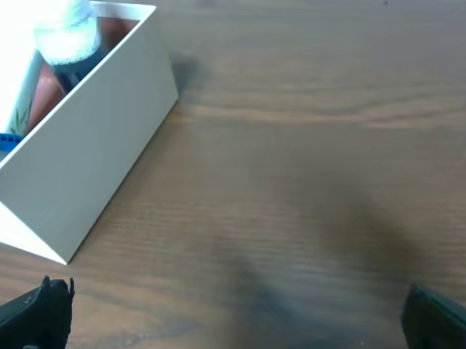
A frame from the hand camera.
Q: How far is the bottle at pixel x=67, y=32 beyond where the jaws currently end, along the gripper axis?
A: 0.175 meters from the fingertips.
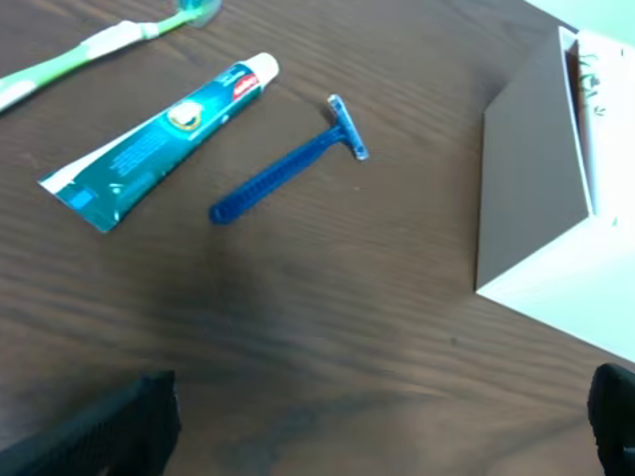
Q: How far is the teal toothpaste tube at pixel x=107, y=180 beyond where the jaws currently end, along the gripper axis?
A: 0.112 meters from the fingertips.
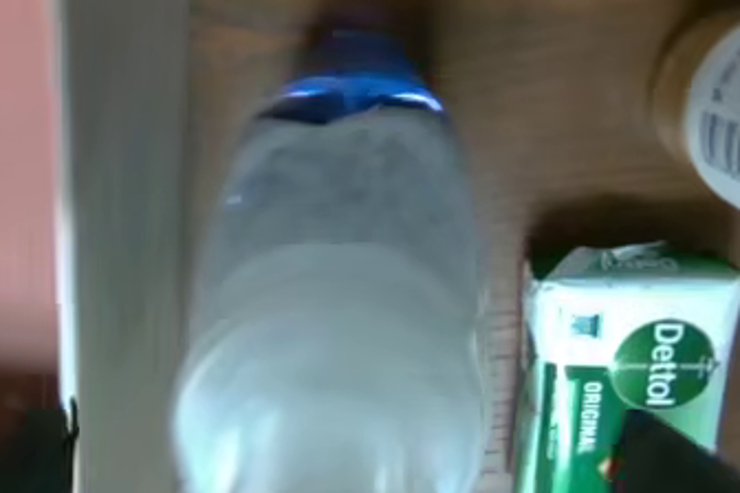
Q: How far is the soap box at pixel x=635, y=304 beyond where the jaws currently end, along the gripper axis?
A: 0.089 meters from the fingertips.
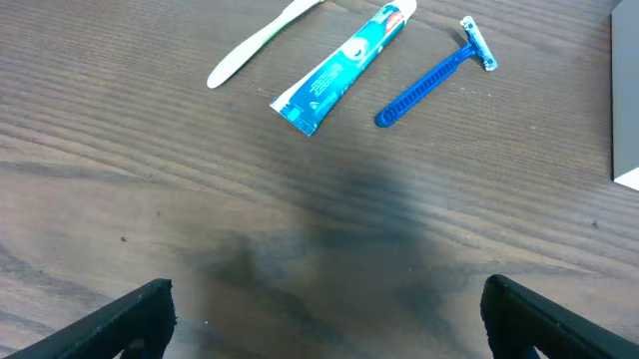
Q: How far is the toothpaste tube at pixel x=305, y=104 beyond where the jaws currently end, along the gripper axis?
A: 0.137 meters from the fingertips.
